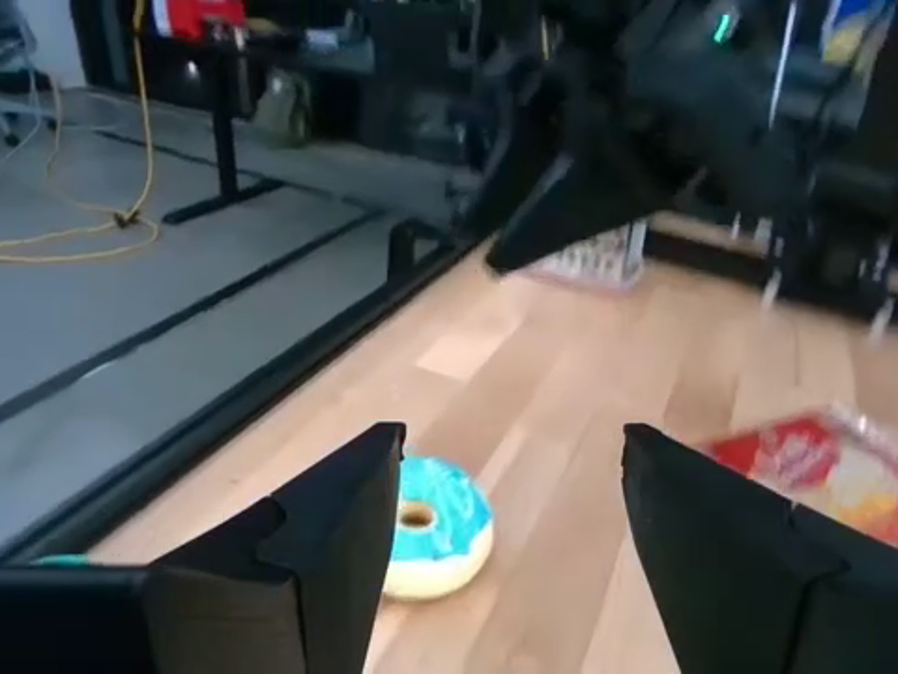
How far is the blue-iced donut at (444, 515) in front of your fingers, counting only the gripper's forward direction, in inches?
The approach depth from the fingertips to the blue-iced donut at (444, 515) is about 7 in.
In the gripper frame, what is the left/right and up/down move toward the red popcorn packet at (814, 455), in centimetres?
In the end effector's frame, pointing the fingers straight at the red popcorn packet at (814, 455) calls for a shift of 23 cm right and 16 cm down.
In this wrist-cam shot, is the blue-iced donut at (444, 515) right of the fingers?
no
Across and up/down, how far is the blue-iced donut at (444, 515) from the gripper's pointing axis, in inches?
In the gripper's frame, pointing the fingers straight at the blue-iced donut at (444, 515) calls for a shift of 1 in left and 5 in down.
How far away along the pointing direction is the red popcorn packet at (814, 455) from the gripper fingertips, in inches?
Along where the gripper points, the separation between its tips and the red popcorn packet at (814, 455) is 10 in.
